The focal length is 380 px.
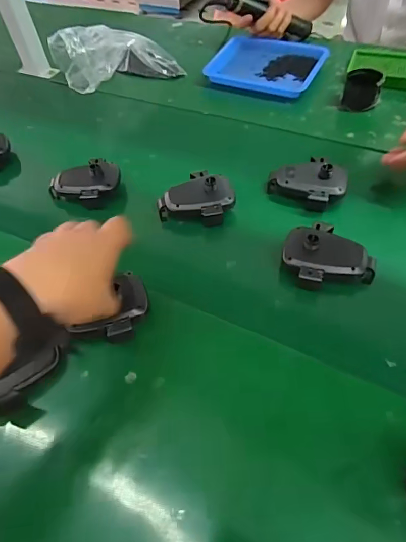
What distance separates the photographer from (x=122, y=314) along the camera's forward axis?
0.438 meters

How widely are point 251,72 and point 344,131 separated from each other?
264mm

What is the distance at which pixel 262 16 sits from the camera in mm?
800

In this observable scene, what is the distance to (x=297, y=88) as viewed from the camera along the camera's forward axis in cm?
73.3

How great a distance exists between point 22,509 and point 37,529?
3.4 centimetres

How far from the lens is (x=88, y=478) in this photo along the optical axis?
20.92 inches

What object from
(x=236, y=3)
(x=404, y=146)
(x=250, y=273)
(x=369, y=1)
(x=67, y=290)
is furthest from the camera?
(x=369, y=1)

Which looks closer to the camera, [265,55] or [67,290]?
[67,290]

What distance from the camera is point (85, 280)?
0.319m

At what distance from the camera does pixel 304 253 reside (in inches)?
19.44

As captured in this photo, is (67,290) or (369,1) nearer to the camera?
(67,290)

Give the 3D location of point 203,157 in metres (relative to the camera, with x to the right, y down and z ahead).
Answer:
(0.000, -0.197, 0.663)

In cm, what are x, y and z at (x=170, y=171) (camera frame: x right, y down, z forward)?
(-5.5, -17.1, 65.7)

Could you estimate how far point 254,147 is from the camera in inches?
26.09

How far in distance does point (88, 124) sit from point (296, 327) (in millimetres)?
640

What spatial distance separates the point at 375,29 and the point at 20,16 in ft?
2.634

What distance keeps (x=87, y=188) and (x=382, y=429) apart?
0.509 metres

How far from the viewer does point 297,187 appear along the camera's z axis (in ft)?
1.838

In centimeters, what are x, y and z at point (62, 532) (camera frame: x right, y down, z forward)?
(-18.4, 34.2, 50.0)

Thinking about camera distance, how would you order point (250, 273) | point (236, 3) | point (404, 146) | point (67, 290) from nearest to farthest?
1. point (67, 290)
2. point (404, 146)
3. point (250, 273)
4. point (236, 3)

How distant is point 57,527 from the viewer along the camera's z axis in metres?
0.495

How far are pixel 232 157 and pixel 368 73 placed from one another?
28.8 centimetres

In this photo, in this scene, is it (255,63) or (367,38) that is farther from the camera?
(367,38)
